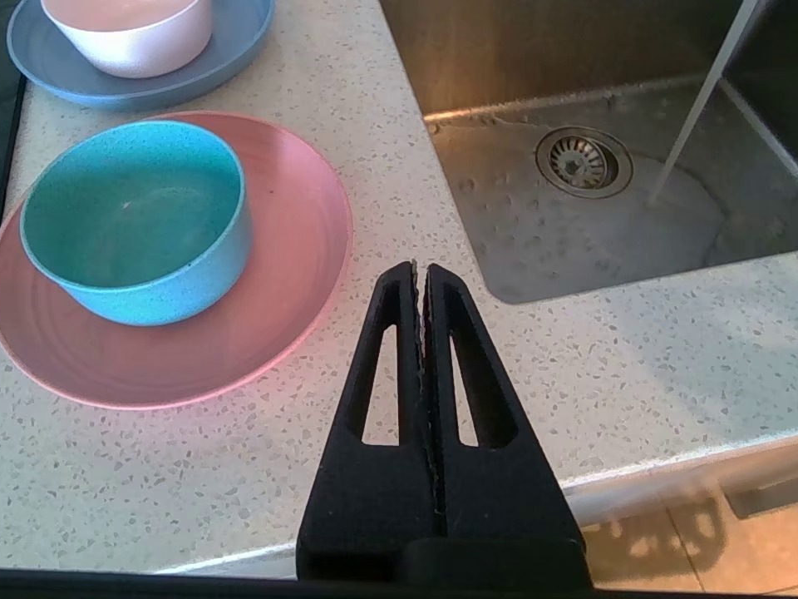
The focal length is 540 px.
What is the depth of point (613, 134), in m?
0.703
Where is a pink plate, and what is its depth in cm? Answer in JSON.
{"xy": [110, 364], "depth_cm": 29.3}
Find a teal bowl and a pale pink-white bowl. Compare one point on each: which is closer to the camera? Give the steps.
Teal bowl: pixel (136, 225), depth ≈ 32.8 cm
Pale pink-white bowl: pixel (140, 38), depth ≈ 36.8 cm
Depths: 32.8 < 36.8
Closer to the camera: teal bowl
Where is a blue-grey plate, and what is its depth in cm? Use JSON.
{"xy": [47, 59], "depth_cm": 39.6}
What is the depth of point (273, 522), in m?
0.254
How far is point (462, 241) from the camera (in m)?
0.335
